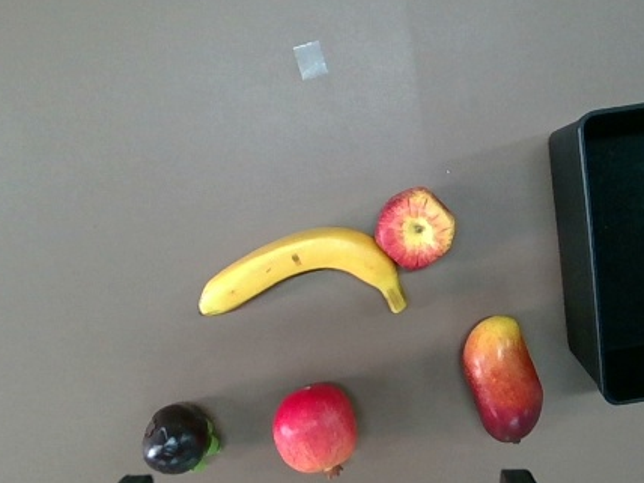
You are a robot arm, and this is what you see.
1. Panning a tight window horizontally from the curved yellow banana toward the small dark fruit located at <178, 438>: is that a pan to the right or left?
Left.
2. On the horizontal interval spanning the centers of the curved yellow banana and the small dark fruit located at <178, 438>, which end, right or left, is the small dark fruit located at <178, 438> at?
Left.
